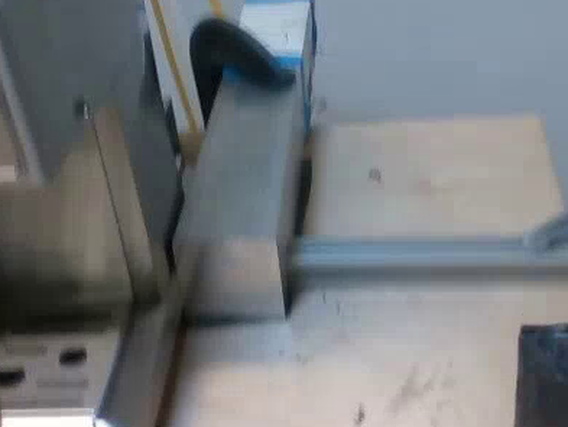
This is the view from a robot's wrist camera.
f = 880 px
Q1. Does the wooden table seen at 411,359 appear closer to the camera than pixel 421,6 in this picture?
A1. yep

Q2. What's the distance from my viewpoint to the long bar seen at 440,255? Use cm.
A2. ~68.4 cm

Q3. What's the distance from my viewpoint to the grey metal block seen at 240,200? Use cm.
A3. ~66.6 cm

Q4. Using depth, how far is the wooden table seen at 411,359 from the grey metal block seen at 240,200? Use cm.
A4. ~17.0 cm

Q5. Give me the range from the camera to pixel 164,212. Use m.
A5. ~0.630 m

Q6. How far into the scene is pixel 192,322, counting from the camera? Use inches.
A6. ~26.5 in

